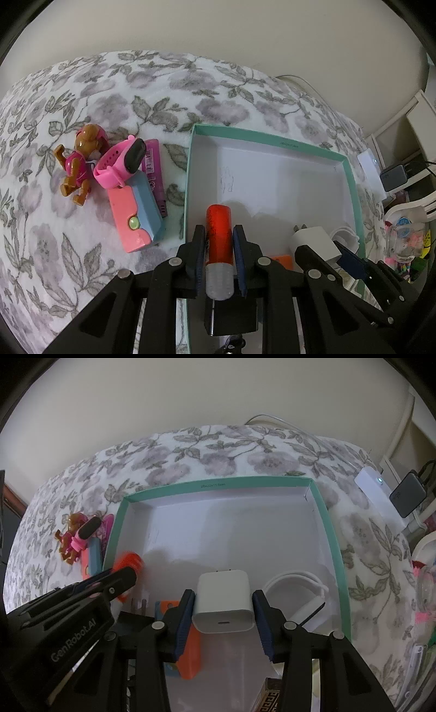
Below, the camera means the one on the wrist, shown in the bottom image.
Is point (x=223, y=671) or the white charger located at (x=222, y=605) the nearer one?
It looks like the white charger located at (x=222, y=605) is nearer.
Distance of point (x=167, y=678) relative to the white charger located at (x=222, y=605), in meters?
That's roughly 0.108 meters.
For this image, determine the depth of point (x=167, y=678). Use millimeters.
Point (x=167, y=678) sits about 123 millimeters away.
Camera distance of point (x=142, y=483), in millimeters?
Looks like 225 millimeters.
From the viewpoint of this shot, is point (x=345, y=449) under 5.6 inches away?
nope
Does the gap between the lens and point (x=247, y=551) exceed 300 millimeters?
nope
